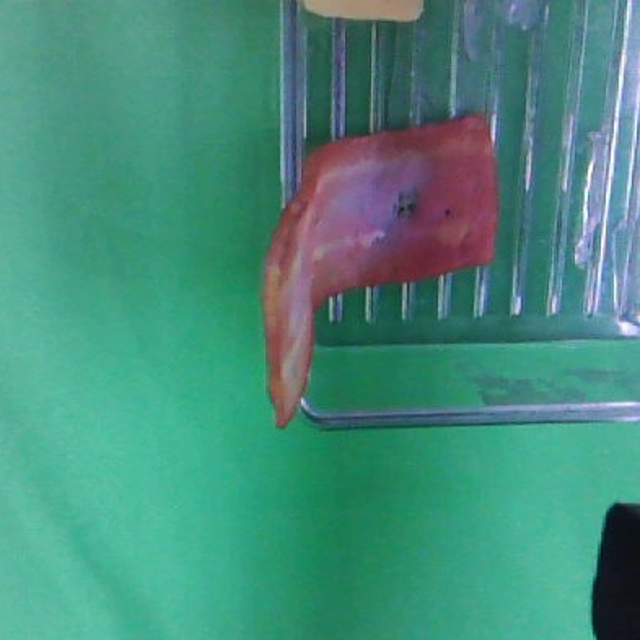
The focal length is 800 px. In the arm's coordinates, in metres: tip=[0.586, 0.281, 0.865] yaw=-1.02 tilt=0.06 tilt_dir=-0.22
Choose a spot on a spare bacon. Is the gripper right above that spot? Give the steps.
Spare bacon: at (390, 220)
Spot straight below the gripper: (247, 325)
Gap right in the picture ~ 0.041 m
Gap up in the picture ~ 0.034 m
Picture right, in the arm's axes = (cos(yaw), sin(yaw)) = (cos(-1.02), sin(-1.02)) = (0.523, -0.852)
Picture up, in the arm's axes = (-sin(yaw), cos(yaw)) = (0.852, 0.523)
Move = gap right * picture right + gap up * picture up = 0.041 * (0.523, -0.852) + 0.034 * (0.852, 0.523) = (0.050, -0.017) m
Target = tip + move = (0.586, 0.281) + (0.050, -0.017) = (0.636, 0.264) m
Length of the move = sqrt(0.050**2 + (-0.017)**2) = 0.053 m
Lined up (within 0.02 m)? 0.053 >= 0.02, so no
